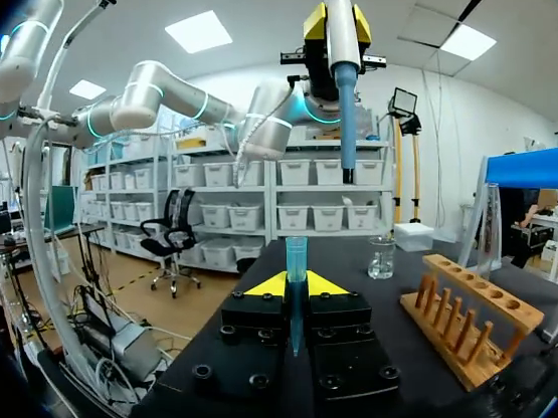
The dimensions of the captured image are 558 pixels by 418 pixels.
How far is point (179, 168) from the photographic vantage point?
2.076m

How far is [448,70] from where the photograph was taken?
1767 millimetres

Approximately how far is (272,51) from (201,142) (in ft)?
4.668

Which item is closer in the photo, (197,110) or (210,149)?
(197,110)

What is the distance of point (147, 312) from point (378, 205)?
251.7 centimetres

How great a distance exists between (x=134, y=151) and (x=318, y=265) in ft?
9.230

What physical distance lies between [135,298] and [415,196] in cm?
287.4

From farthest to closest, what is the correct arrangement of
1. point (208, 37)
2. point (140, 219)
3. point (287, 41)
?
1. point (140, 219)
2. point (287, 41)
3. point (208, 37)

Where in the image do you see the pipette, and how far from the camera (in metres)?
(339, 52), 0.119 metres

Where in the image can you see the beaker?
(382, 257)

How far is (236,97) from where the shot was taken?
2.456m

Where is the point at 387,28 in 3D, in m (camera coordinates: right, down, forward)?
(1.092, -1.886, 1.387)

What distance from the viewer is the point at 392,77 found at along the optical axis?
81.79 inches

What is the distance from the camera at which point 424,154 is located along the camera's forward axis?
209.6 centimetres

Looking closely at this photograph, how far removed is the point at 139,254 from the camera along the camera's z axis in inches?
93.87

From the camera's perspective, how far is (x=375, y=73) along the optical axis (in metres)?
2.115

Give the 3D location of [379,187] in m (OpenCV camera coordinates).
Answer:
(0.922, -0.193, 1.793)

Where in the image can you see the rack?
[470,315]

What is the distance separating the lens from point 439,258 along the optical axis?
0.863ft

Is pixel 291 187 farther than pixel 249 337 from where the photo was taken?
Yes
